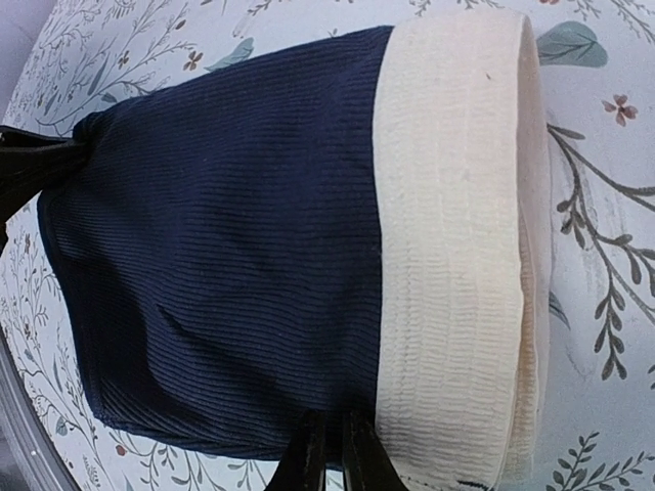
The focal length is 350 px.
**Pixel x=431, y=321 — depth, in m?**
0.079 m

**Pixel x=188, y=98 — depth, in m?**
0.124 m

**Pixel x=31, y=252 — depth, in m?**
0.222 m

**Pixel x=535, y=69 — depth, in m?**
0.077 m

**Pixel x=339, y=222 — depth, in m?**
0.094 m

**Pixel x=37, y=282 — depth, in m?**
0.210 m

